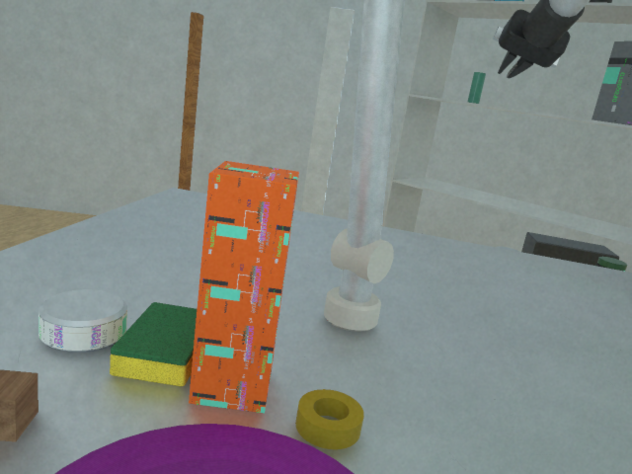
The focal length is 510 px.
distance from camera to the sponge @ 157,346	19 inches.
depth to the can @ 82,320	20 inches.
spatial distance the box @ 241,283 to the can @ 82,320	7 inches.
